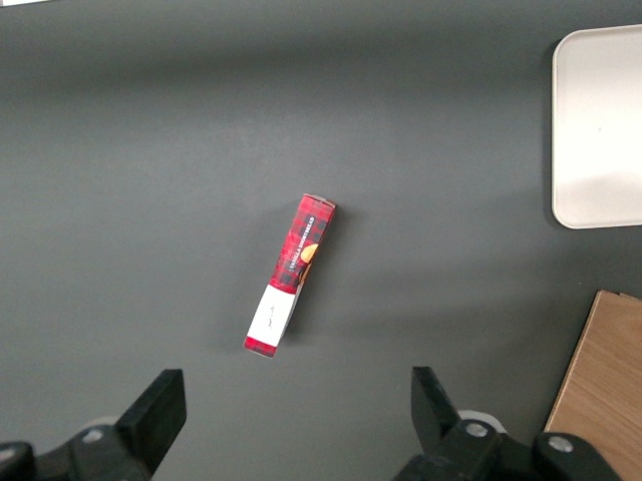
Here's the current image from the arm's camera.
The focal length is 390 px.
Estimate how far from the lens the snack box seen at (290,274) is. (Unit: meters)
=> Roughly 0.484 m.
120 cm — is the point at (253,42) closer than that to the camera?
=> yep
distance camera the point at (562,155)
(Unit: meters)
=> It's 0.530 m away.
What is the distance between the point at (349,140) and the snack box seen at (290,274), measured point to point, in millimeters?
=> roughly 203 mm
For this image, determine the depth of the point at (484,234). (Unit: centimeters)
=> About 54.7 cm.
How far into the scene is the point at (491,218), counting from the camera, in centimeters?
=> Maybe 54.4 cm.
